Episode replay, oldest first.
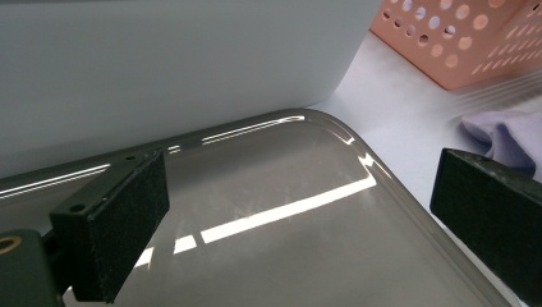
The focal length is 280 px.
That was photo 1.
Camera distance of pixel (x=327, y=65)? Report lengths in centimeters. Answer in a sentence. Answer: It's roughly 15.7 cm from the lens.
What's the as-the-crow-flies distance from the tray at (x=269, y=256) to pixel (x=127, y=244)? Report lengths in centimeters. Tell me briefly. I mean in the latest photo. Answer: 6.5 cm or so.
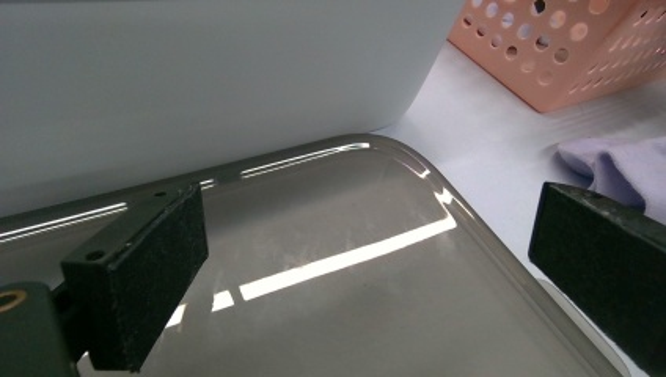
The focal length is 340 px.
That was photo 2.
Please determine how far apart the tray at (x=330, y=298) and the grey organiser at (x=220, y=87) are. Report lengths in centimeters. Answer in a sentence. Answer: I get 8.2 cm.
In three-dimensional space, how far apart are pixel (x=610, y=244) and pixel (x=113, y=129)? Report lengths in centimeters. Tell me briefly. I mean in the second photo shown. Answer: 13.2 cm or so.
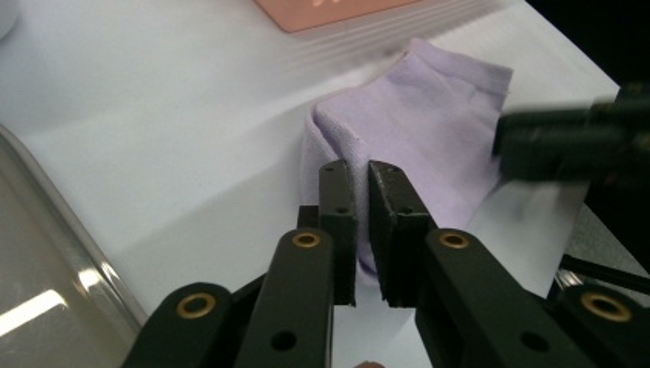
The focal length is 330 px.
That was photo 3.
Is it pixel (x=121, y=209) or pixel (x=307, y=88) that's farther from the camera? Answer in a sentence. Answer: The more distant is pixel (x=307, y=88).
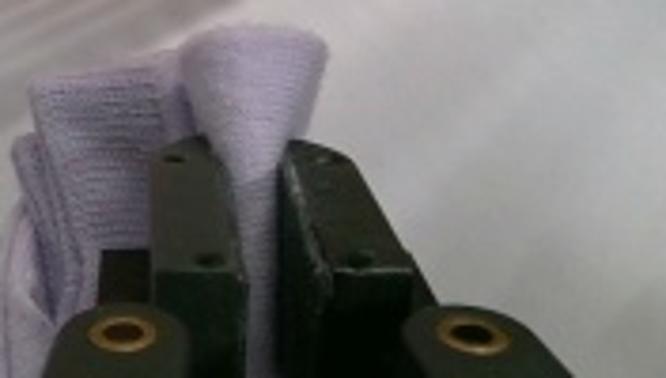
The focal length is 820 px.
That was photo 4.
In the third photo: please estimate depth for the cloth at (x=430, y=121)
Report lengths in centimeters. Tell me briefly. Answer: 17.7 cm, roughly.
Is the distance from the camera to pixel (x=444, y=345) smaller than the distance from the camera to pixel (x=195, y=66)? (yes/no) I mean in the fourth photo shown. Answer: yes
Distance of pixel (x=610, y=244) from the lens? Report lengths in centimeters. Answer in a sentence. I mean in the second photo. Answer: That's 7.0 cm.
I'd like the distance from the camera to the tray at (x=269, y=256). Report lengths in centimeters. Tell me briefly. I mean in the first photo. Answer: About 11.7 cm from the camera.
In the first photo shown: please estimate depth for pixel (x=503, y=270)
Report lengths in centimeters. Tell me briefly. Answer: Roughly 7.0 cm.
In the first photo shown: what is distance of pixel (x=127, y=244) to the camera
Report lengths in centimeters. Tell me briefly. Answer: About 6.7 cm from the camera.
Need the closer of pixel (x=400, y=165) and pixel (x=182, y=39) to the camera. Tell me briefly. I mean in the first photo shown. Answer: Pixel (x=182, y=39), it seems.
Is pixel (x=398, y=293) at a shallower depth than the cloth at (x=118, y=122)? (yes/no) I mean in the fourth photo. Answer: yes
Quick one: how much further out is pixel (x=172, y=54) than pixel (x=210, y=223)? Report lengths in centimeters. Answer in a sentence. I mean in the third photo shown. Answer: It's 2.6 cm farther away.
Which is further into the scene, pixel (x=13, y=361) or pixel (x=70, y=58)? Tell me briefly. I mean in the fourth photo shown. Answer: Looks like pixel (x=70, y=58).
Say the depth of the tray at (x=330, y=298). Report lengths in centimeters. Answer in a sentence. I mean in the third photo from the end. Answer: That's 12.2 cm.
